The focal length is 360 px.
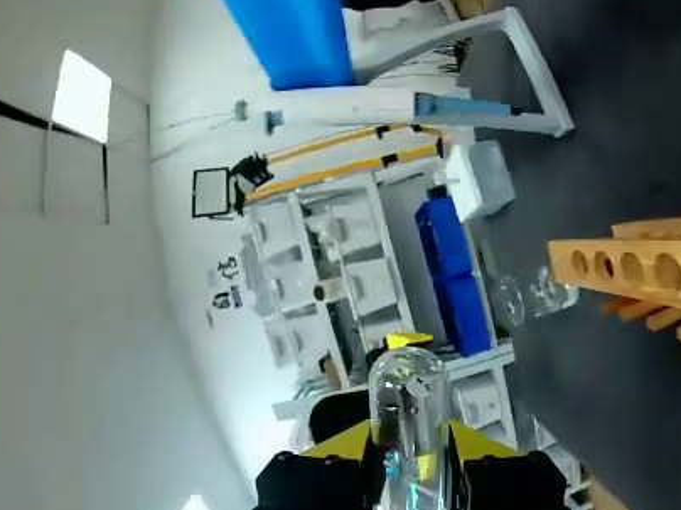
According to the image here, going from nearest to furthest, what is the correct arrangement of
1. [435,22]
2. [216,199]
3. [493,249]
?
[493,249] → [216,199] → [435,22]

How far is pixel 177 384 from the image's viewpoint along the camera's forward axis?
7.584ft

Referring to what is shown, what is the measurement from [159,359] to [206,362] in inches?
16.56

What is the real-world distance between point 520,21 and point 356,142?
2.088 metres

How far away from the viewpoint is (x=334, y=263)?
1.894 meters

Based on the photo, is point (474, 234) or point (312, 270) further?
point (474, 234)

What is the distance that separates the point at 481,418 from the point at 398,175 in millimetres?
1585

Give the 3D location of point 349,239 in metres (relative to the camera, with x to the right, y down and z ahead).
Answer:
(0.047, -0.079, 1.849)

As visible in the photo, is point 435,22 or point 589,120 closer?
point 589,120

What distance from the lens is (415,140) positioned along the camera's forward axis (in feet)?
7.402

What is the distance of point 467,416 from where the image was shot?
172.5 centimetres

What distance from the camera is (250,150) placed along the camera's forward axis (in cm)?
252.1

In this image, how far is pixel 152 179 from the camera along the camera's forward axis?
2647mm

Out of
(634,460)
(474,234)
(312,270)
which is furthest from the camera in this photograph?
(474,234)

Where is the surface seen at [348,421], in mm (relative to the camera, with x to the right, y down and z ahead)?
(3, 161, 320)

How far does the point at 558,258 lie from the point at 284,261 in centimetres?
181.8

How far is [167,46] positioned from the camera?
271.9cm

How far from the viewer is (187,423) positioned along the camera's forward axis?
2.228 m

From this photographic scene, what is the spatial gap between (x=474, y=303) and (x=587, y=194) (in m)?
1.540

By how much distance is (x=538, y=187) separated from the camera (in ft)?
1.307

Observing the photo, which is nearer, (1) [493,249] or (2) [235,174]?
(1) [493,249]

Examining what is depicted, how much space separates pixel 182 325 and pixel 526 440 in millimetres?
2617

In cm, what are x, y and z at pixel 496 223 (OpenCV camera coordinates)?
(27.9, -6.3, 60.1)
